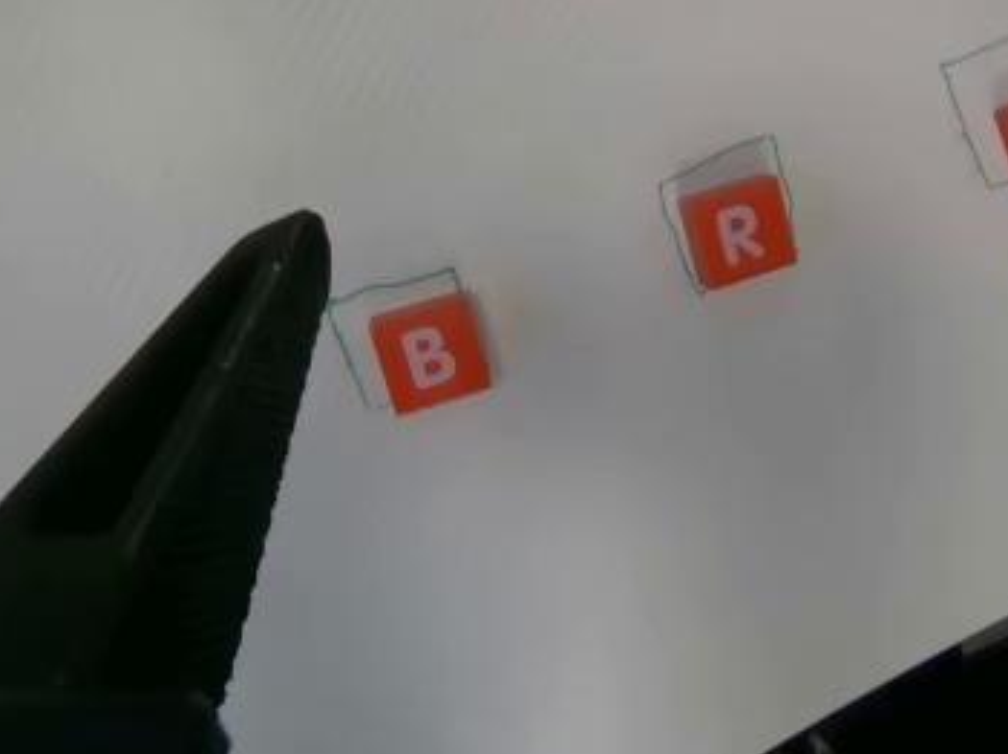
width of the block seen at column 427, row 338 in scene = 3.0 cm
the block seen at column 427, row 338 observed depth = 27.3 cm
